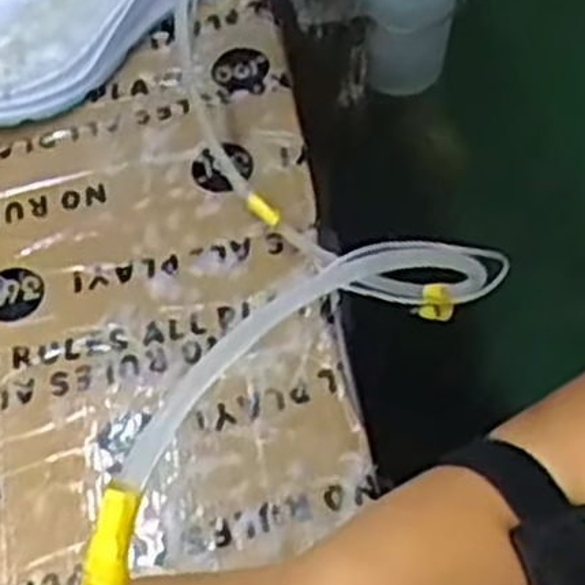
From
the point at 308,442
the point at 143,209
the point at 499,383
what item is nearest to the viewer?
the point at 308,442

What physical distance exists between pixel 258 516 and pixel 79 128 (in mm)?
258

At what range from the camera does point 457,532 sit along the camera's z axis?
35.6 centimetres

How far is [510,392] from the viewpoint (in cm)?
149.0

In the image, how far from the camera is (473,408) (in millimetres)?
1468

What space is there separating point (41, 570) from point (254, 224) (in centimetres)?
20.9

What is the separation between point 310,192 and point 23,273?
0.522 feet

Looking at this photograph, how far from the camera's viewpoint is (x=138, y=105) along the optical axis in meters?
0.64

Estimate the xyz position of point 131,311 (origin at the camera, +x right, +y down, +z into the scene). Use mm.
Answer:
(-84, 10, 559)

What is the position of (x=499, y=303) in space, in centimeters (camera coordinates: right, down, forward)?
(26.5, 1.4, 140.1)

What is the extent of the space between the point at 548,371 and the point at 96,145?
1022 mm

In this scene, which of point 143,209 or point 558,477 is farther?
point 143,209

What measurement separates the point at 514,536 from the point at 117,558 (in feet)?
0.48

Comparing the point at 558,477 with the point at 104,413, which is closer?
the point at 558,477

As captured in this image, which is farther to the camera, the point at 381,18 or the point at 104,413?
the point at 381,18

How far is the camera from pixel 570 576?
361 millimetres

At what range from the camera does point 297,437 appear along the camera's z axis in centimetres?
51.7

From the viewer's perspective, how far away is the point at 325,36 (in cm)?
78.6

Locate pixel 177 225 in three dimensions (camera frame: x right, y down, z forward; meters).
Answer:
(-0.062, -0.036, 0.588)

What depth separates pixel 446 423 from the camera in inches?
57.22

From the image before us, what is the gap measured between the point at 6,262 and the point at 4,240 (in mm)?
14

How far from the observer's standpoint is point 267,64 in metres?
0.65

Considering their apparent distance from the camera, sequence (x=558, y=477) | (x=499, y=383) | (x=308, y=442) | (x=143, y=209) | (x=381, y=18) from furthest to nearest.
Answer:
(x=499, y=383)
(x=381, y=18)
(x=143, y=209)
(x=308, y=442)
(x=558, y=477)
